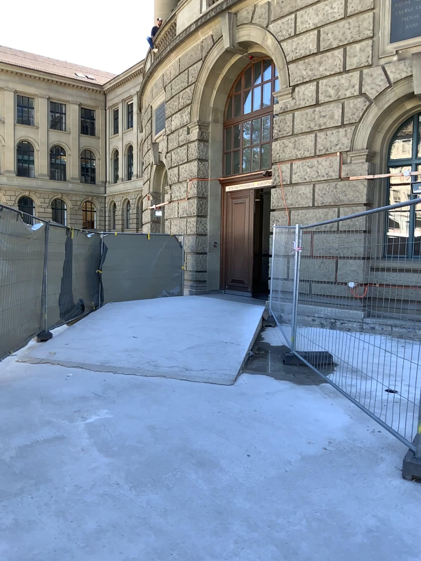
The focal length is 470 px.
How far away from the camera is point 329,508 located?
275 cm

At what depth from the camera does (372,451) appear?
3592 millimetres

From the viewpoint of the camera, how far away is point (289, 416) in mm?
4293

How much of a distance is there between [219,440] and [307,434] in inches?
29.9

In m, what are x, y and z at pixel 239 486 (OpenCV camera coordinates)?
(0.17, 1.31, 2.95)

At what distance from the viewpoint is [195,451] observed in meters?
3.46

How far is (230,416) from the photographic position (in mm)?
4250

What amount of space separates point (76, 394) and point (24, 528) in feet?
7.52

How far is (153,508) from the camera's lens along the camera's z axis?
8.77 ft

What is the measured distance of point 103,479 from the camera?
2.99 m

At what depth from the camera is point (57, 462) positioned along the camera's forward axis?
3.22m

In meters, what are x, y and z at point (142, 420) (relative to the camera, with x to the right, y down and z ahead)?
(-0.60, 1.24, 4.07)

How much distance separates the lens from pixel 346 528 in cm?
257

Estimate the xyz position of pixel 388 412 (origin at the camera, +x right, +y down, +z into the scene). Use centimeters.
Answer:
(146, 110, 385)
